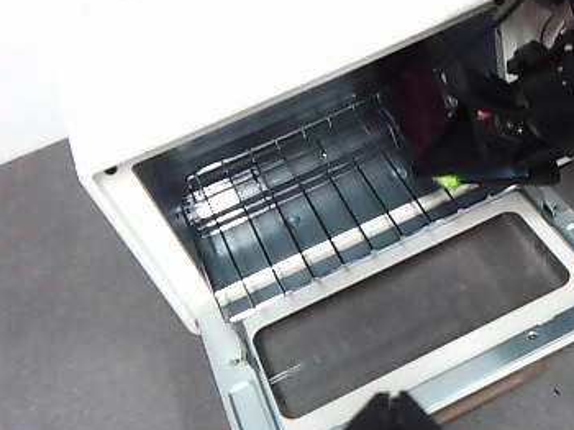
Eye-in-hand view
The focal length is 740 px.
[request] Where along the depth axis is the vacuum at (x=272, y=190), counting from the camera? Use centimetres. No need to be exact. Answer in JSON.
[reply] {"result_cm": null}
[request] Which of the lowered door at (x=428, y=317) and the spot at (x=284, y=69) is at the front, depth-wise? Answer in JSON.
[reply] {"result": "spot at (x=284, y=69)"}
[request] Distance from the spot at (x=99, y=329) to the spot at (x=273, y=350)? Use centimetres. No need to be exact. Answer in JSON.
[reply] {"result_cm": 16}
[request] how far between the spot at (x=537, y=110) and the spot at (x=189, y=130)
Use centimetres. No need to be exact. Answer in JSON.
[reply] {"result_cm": 21}
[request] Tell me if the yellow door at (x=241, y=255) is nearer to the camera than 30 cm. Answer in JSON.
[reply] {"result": null}
